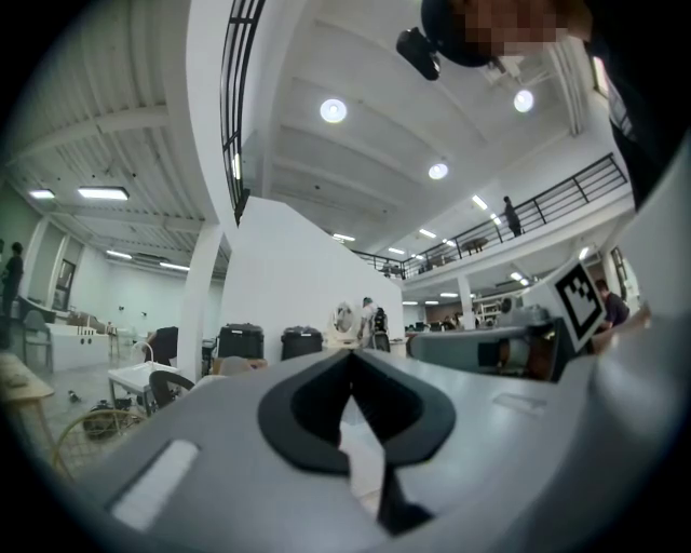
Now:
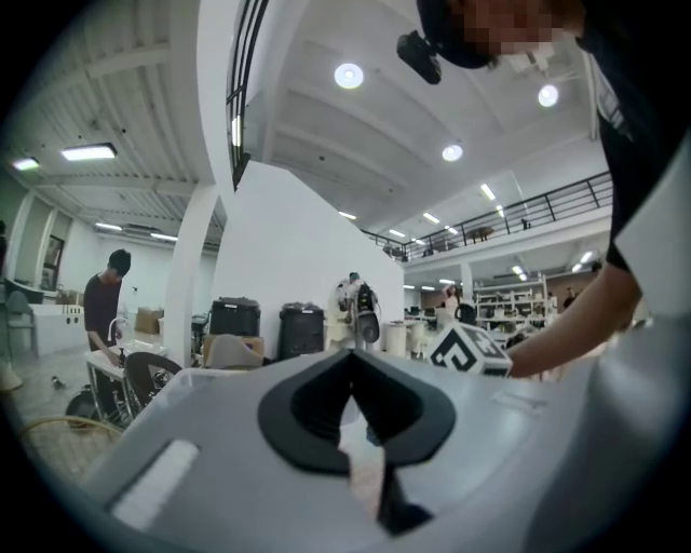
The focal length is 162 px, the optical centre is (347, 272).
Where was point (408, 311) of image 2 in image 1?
[413, 327]
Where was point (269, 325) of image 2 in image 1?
[272, 348]
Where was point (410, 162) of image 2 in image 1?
[401, 183]
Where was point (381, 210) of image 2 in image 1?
[378, 230]
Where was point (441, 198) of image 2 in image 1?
[433, 213]
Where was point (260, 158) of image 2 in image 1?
[260, 191]
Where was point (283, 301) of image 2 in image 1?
[284, 326]
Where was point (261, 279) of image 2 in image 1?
[264, 305]
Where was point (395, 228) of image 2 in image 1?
[394, 246]
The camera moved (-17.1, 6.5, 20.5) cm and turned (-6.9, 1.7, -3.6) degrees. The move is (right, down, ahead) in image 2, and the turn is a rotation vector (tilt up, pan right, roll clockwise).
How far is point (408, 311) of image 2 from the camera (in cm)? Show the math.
Same point in image 1: (413, 327)
Lens distortion: small
Corrected for the turn = (413, 327) rotated by (6.9, -1.7, 3.6) degrees = (403, 309)
Disparity in x = 403 - 408 = -5 px, too small to triangulate
Depth by eye: about 928.2 cm
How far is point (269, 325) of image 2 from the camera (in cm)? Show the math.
Same point in image 1: (272, 348)
Lens distortion: too large to triangulate
Depth by eye: about 231.3 cm
